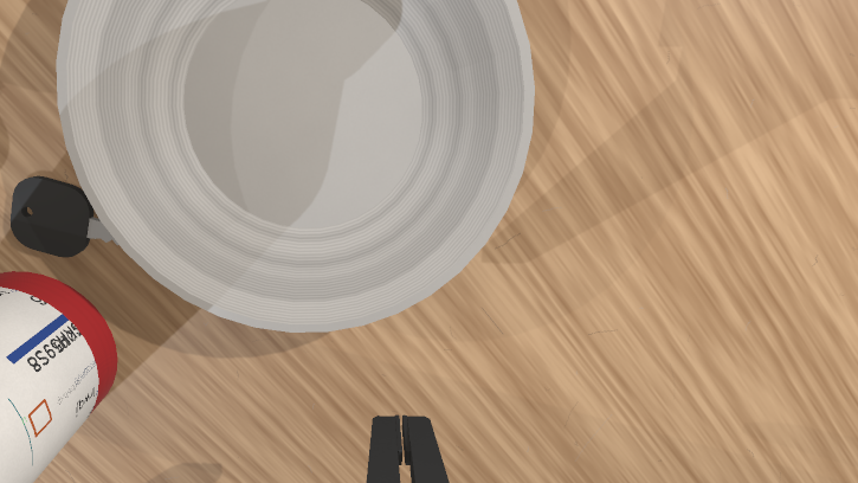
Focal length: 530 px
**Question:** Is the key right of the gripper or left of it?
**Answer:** left

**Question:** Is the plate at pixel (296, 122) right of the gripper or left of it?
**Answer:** left

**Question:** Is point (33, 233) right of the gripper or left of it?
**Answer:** left

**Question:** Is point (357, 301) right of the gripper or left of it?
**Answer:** left

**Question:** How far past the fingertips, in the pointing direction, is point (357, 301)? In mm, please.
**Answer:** 35 millimeters

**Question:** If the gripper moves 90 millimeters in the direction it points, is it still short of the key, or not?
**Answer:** no

